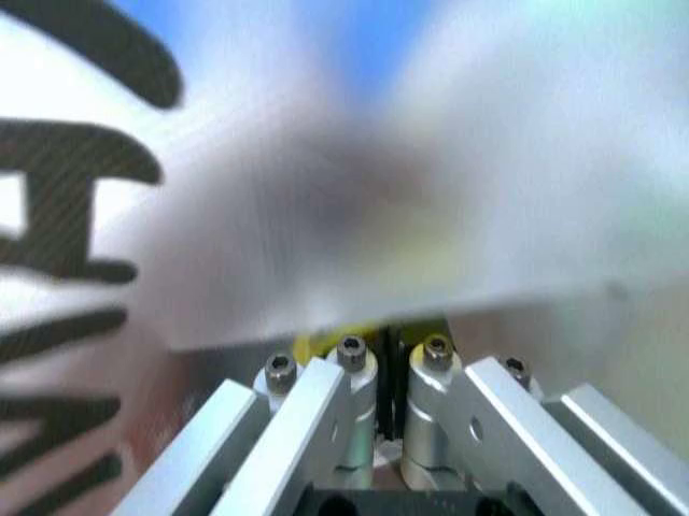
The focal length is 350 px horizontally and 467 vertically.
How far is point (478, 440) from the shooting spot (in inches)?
2.81

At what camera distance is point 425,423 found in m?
0.089

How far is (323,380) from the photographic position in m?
0.074

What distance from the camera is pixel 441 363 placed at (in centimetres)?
8.7

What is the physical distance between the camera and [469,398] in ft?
0.240
